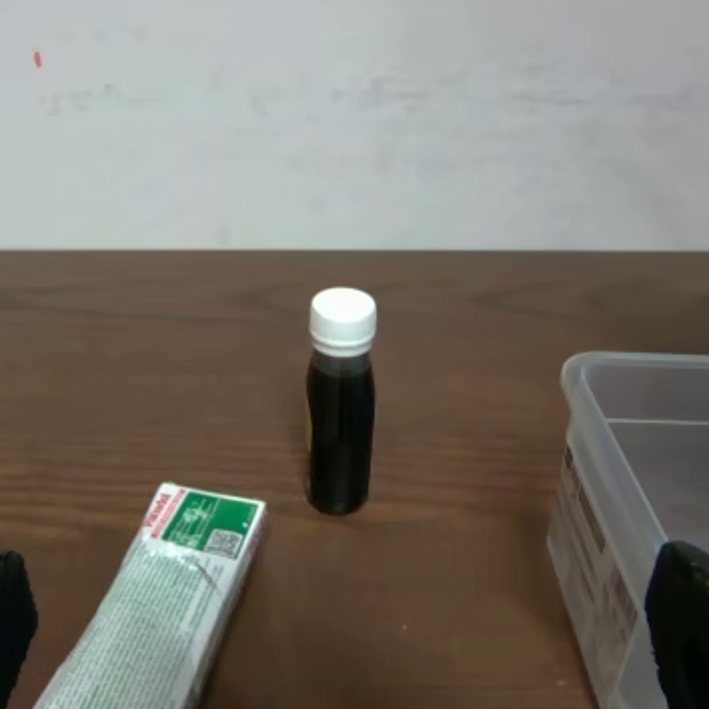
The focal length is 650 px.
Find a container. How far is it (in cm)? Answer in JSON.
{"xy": [705, 435], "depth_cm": 29.5}
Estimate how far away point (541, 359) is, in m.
0.47
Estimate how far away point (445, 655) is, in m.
0.27
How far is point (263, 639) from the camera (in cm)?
27.4
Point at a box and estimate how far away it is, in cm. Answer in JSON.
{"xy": [135, 665], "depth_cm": 23.1}
